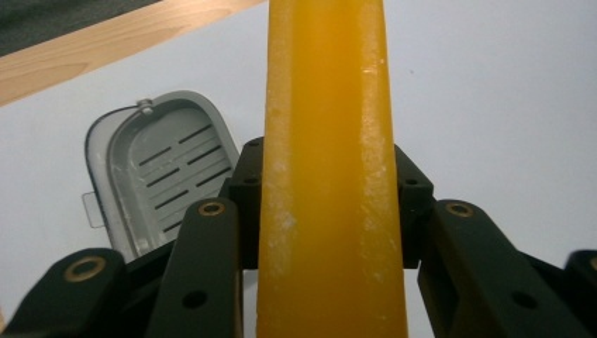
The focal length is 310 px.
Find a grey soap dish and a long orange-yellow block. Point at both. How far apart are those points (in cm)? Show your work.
Grey soap dish: at (162, 154), depth ≈ 20.4 cm
Long orange-yellow block: at (330, 296), depth ≈ 6.8 cm
Offset in the image plane ≈ 10.5 cm
Depth offset = 20.4 - 6.8 = 13.6 cm
Straight-line distance = sqrt(offset in the image plane^2 + depth offset^2) = sqrt(10.5^2 + 13.6^2) = 17.2 cm
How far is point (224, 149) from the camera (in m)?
0.197
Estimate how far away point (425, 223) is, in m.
0.081
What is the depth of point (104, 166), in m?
0.191
